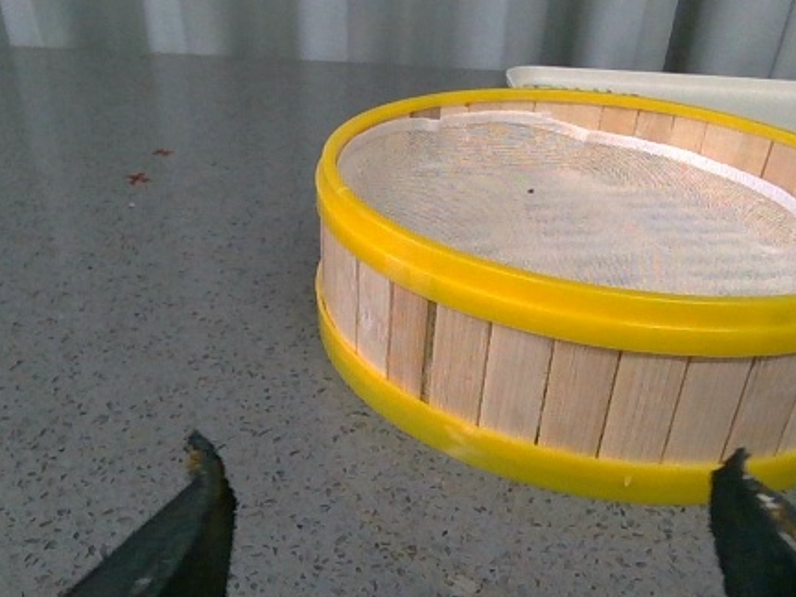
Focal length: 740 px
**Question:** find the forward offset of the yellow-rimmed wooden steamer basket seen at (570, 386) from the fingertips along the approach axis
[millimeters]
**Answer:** The gripper's remaining advance to be level with the yellow-rimmed wooden steamer basket seen at (570, 386) is 84 mm.

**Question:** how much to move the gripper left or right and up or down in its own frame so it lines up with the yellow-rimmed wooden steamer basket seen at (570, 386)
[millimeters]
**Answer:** To center the yellow-rimmed wooden steamer basket seen at (570, 386) on the tool axis, the gripper moves 36 mm right and 39 mm down.

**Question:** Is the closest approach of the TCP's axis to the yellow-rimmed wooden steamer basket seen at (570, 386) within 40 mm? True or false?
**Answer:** False

